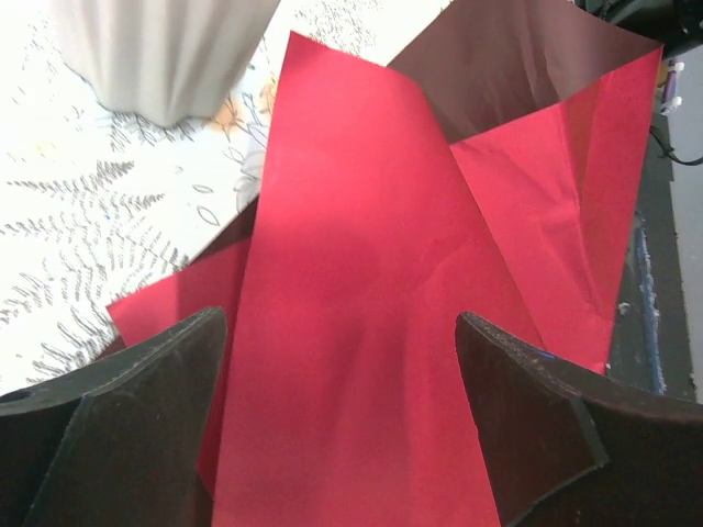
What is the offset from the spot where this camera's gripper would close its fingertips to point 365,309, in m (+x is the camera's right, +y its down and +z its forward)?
(0.011, 0.000, 0.036)

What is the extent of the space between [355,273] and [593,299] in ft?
0.689

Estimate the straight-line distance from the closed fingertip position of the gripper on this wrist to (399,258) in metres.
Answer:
0.051

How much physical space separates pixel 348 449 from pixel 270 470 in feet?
0.115

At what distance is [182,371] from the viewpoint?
0.112 meters

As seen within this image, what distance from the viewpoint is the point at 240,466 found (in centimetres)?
17.2

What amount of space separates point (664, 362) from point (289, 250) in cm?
37.2

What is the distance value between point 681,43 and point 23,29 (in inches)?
16.62

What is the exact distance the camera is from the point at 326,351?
0.180 m

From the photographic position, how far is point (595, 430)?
0.220ft

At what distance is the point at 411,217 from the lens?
0.606ft

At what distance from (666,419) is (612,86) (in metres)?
0.296

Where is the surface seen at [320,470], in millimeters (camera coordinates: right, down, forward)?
(-10, 87, 184)

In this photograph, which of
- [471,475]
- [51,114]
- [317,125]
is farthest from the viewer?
[471,475]

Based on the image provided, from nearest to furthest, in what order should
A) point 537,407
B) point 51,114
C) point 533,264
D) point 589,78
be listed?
point 537,407
point 51,114
point 533,264
point 589,78

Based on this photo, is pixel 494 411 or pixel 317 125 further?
pixel 317 125

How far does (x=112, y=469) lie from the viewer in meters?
0.078

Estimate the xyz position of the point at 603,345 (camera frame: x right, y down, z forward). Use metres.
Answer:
(0.188, 0.056, 0.307)

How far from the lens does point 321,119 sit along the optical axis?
156 millimetres

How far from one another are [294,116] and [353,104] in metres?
0.023

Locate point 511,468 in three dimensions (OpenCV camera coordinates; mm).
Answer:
(40, 47, 100)

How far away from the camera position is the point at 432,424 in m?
0.209

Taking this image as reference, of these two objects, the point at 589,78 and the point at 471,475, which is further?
the point at 589,78

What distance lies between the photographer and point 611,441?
6.3cm

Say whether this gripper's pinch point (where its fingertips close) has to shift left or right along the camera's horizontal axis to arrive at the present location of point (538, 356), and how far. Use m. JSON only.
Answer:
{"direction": "right", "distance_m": 0.047}

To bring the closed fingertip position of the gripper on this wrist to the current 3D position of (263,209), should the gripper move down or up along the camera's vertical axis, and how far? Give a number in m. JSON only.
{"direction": "up", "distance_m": 0.039}

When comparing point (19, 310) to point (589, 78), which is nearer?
point (19, 310)
